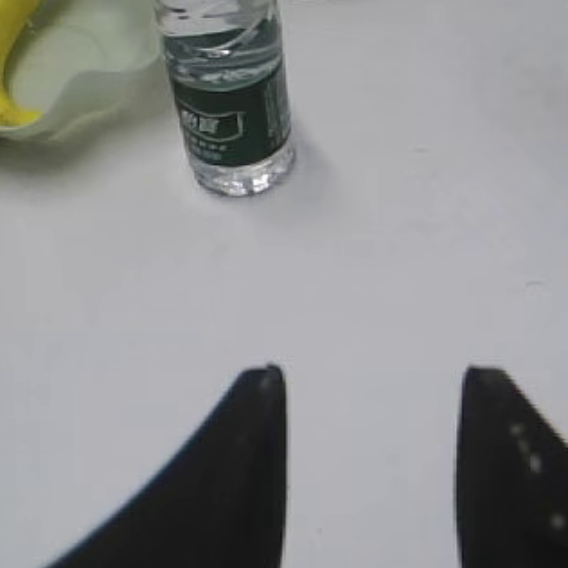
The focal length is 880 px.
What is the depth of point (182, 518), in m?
0.081
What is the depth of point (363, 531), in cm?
35.8
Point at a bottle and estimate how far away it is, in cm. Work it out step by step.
Position in the image: (216, 9)
Edge pixels: (164, 37), (277, 18)
Apparent span = sqrt((277 - 164)^2 + (37 - 18)^2) = 115 px
Actual span: about 5.3 cm
Depth = focal length * actual span / apparent span = 880 * 5.3 / 115 = 40.6 cm
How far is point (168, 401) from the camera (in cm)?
39.9
